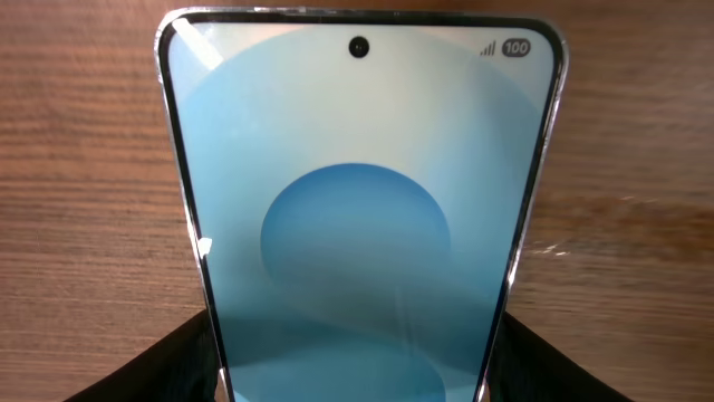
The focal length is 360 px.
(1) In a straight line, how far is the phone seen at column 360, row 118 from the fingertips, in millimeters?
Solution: 57 mm
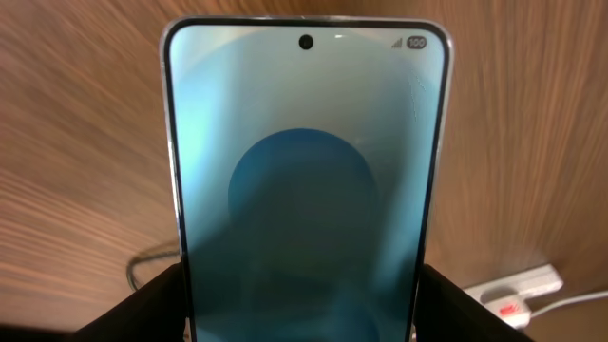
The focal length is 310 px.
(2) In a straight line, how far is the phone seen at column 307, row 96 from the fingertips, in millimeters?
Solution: 57 mm
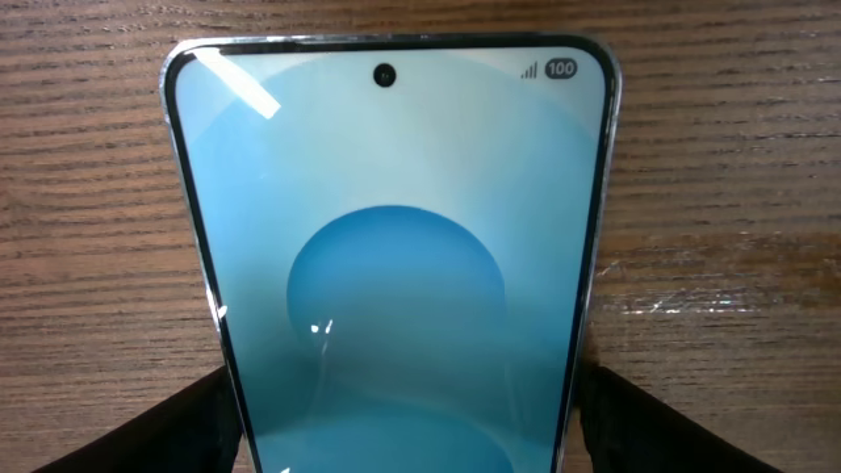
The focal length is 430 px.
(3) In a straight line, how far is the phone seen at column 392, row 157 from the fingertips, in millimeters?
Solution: 54 mm
